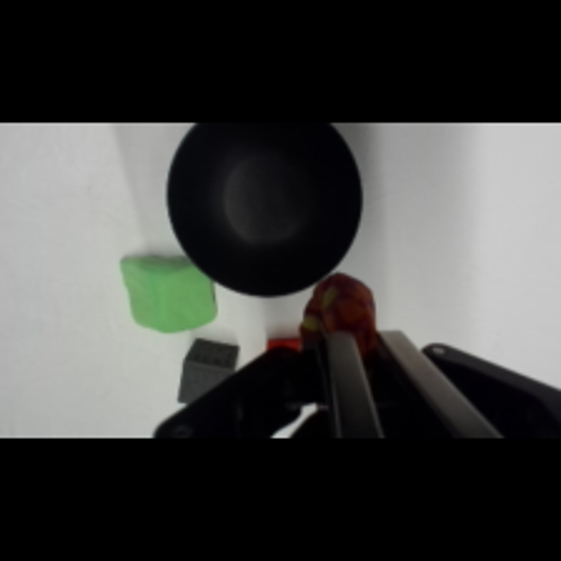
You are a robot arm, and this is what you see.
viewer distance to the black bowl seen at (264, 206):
33.1 centimeters.
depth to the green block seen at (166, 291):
31.6 centimeters.
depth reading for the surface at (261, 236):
34.0 centimeters.
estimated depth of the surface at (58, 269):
35.4 centimeters.
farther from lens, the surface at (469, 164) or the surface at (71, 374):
The surface at (71, 374).
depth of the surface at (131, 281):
33.8 centimeters.
